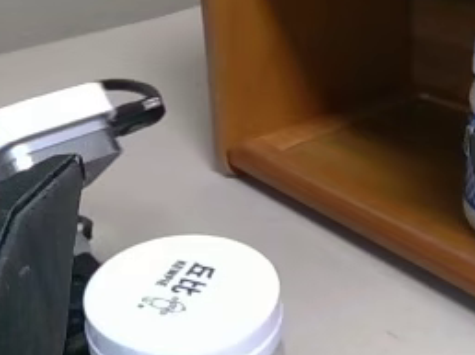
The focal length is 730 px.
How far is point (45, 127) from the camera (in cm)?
25.7
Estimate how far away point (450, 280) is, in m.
0.310
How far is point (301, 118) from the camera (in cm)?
46.3
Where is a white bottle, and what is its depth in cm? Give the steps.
Pixel: (183, 309)
Opposite edges: (89, 344), (280, 331)
Size in pixels = √((280 - 89)² + (344 - 331)²) = 191 px
True size ≈ 4.8 cm
Distance = focal length · true size / size in pixels = 730 · 4.8 / 191 = 18.3 cm
